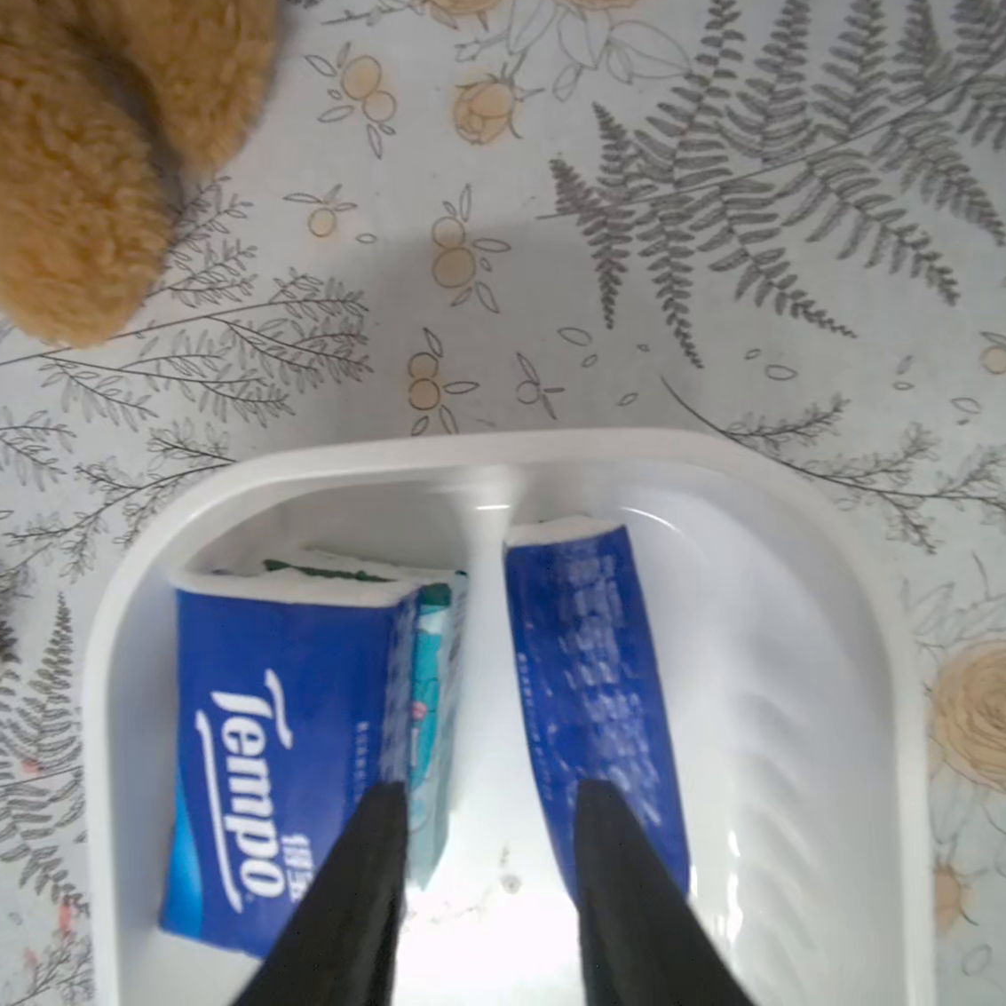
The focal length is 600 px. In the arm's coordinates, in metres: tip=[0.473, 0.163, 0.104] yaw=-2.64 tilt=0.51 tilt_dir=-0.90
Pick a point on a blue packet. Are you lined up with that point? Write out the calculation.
Blue packet: pixel (595, 715)
Going straight down, the gripper lands at: (517, 668)
Offset right in the image ≈ 0.019 m
Offset up in the image ≈ 0.003 m
Image right, in the arm's axes = (cos(yaw), sin(yaw)) = (cos(-2.64), sin(-2.64)) = (-0.877, -0.481)
Image up, in the arm's axes = (-sin(yaw), cos(yaw)) = (0.481, -0.877)
Move = offset right × image right + offset up × image up = 0.019 × (-0.877, -0.481) + 0.003 × (0.481, -0.877) = (-0.015, -0.012) m
Goal = tip + move = (0.473, 0.163) + (-0.015, -0.012) = (0.458, 0.151) m
Length of the move = √((-0.015)² + (-0.012)²) = 0.019 m
Lined up (within 0.02 m)? 0.019 < 0.02, so yes
